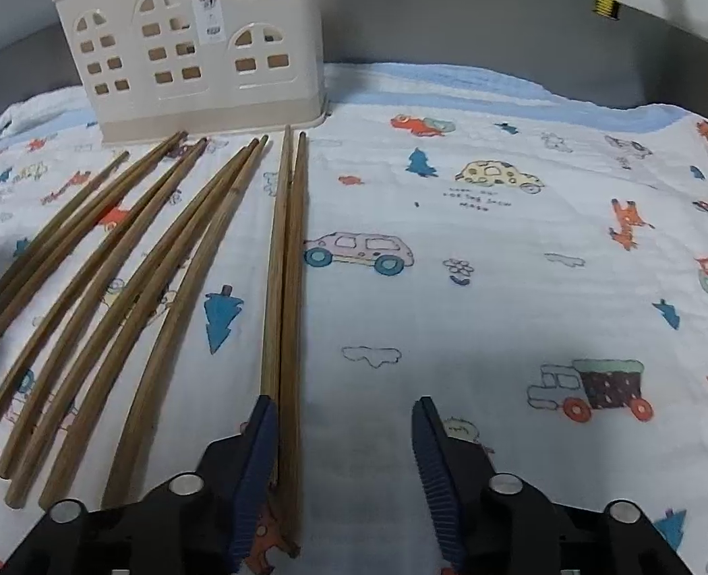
From the camera, how far is the spot at pixel x=77, y=48, in m? Answer in a sentence. From the lens, the spot at pixel x=77, y=48 is about 0.224 m away.
Between the spot at pixel x=348, y=174 and the spot at pixel x=203, y=309, what's the distance, in m? Answer in a sentence. Measured in 3D, the distance from the spot at pixel x=348, y=174 to the spot at pixel x=203, y=309 is 0.118 m.
depth of the spot at pixel x=203, y=309
(Unit: m) Answer in a sentence. The estimated depth of the spot at pixel x=203, y=309 from the camera is 0.171 m.
What's the range from the camera to the spot at pixel x=557, y=63, in m? Answer in a sentence. The z-distance from the camera to the spot at pixel x=557, y=63 is 0.328 m.
What's the depth of the spot at pixel x=348, y=174 in this frame, in m? Answer in a sentence. The spot at pixel x=348, y=174 lies at roughly 0.238 m from the camera.
distance from camera to the spot at pixel x=677, y=338, in m? Answer in a sentence. Looking through the camera, the spot at pixel x=677, y=338 is about 0.155 m away.
